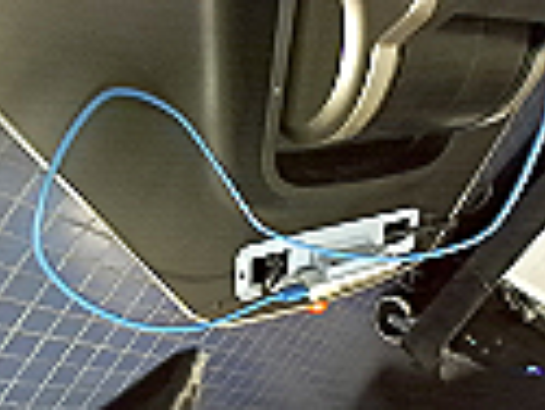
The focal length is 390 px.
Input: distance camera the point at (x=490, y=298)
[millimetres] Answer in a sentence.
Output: The camera sees the point at (x=490, y=298) at a depth of 1026 mm.
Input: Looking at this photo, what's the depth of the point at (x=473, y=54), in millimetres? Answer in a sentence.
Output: The camera sees the point at (x=473, y=54) at a depth of 246 mm.
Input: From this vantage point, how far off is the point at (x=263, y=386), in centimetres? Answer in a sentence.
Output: The estimated depth of the point at (x=263, y=386) from the camera is 104.2 cm.
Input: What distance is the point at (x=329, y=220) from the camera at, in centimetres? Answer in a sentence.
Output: Measured from the camera, the point at (x=329, y=220) is 36.4 cm away.
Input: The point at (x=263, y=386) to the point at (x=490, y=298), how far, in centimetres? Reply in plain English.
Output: Straight-line distance, the point at (x=263, y=386) to the point at (x=490, y=298): 63.9 cm.
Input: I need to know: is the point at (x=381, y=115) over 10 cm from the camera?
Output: Yes
